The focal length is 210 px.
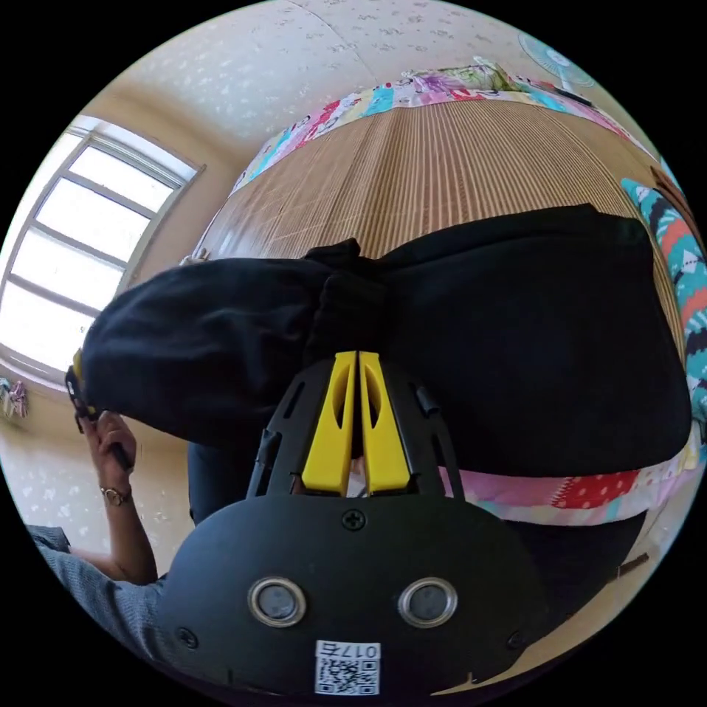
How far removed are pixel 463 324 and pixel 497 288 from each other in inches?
1.60

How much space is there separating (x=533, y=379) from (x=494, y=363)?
0.031m

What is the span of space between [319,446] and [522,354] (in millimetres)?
143

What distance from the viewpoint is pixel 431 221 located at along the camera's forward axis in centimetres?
22.2

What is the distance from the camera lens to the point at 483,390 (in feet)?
0.421

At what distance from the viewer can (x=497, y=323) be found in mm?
130

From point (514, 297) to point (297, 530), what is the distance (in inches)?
7.17

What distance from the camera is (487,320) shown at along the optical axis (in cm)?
13.5

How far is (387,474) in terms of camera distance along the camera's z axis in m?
0.061

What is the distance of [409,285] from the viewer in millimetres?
176

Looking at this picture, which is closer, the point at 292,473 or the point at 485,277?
the point at 292,473

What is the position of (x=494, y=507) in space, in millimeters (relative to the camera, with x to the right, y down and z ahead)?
(113, 121, 114)

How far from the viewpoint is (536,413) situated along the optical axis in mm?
103

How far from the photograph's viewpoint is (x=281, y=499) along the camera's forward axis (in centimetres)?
4.6

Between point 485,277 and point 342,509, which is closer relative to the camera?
point 342,509

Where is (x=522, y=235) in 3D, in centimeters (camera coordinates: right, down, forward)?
(14.4, -10.2, 12.6)

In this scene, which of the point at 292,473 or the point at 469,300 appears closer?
the point at 292,473
